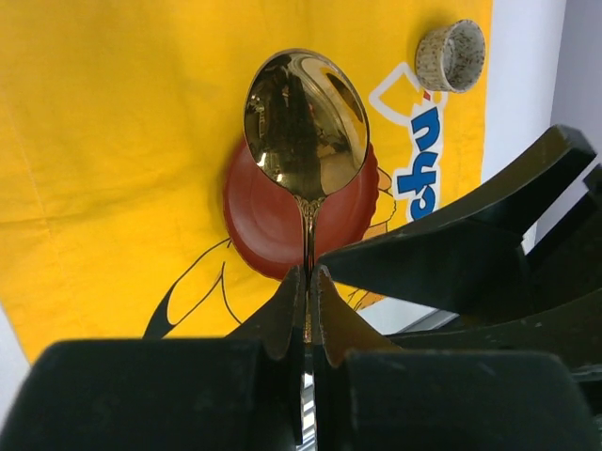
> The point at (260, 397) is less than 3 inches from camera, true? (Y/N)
Y
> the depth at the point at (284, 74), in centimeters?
11.3 centimeters
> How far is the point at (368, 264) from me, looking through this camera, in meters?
0.177 meters
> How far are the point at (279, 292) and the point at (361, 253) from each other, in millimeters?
73 millimeters
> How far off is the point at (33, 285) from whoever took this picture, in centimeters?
27.0 centimeters
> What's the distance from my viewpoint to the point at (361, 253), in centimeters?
17.3 centimeters
